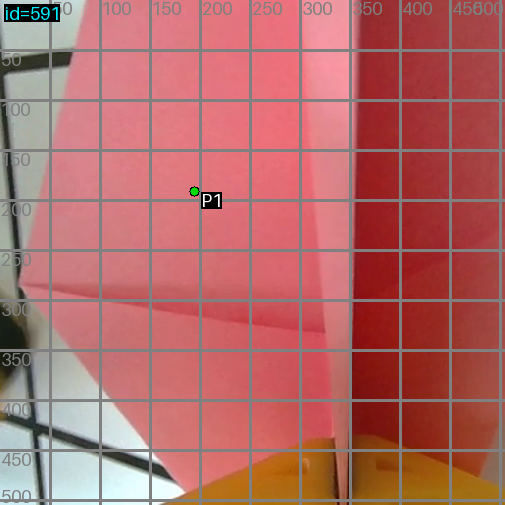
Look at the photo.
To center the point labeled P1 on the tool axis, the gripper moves 26 millimeters to the left and 42 millimeters up.
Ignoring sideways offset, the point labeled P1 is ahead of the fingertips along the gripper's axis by 22 millimeters.
